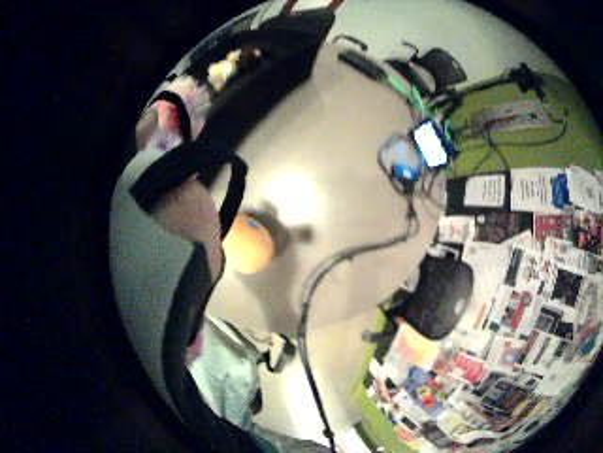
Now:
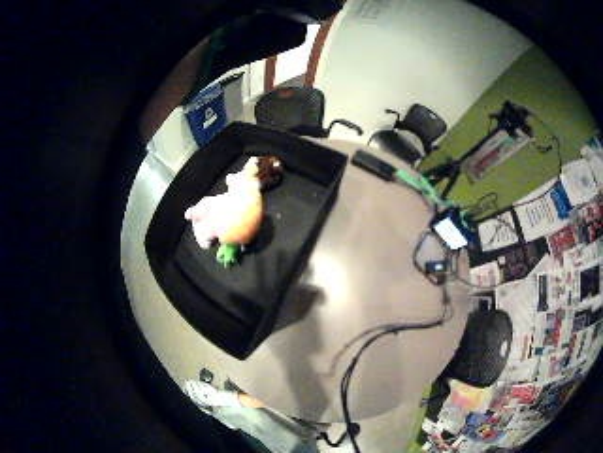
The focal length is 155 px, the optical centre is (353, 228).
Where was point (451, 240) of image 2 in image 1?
[429, 152]
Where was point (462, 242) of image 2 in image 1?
[441, 157]
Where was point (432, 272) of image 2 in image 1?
[398, 177]
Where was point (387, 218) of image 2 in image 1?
[361, 107]
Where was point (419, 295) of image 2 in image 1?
[379, 192]
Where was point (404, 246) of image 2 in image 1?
[373, 136]
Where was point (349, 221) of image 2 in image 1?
[319, 99]
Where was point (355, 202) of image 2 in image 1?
[330, 87]
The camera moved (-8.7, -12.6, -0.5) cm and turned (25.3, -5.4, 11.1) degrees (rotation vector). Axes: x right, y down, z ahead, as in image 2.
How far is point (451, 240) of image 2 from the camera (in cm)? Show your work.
Match in image 1: (429, 152)
Lens distortion: too large to triangulate
Estimated depth ≈ 45.9 cm
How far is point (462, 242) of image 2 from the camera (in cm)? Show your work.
Match in image 1: (441, 157)
Lens distortion: too large to triangulate
Estimated depth ≈ 42.3 cm
